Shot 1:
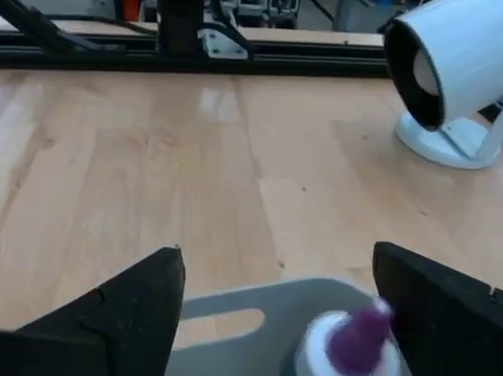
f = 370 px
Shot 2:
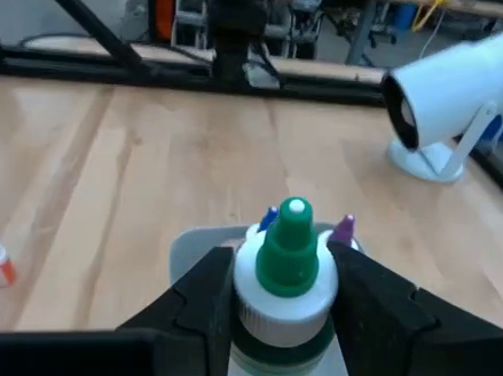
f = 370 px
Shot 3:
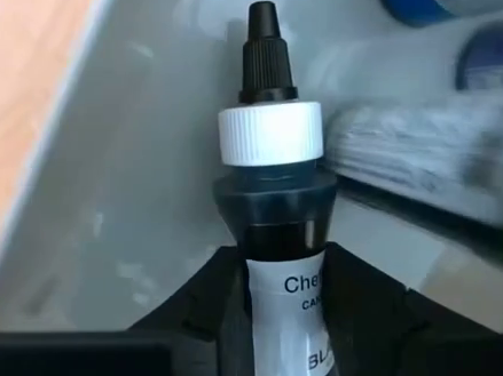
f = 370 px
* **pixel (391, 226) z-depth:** 14.0 centimetres
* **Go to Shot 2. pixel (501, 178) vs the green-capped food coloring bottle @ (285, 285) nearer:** The green-capped food coloring bottle @ (285, 285)
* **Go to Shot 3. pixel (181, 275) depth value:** 12.5 centimetres
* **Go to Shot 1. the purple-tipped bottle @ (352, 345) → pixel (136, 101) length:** 36.3 centimetres
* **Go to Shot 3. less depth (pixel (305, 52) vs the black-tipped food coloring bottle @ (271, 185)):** The black-tipped food coloring bottle @ (271, 185)
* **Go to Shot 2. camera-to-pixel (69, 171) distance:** 40.8 centimetres
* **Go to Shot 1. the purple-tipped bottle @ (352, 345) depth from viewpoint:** 9.7 centimetres
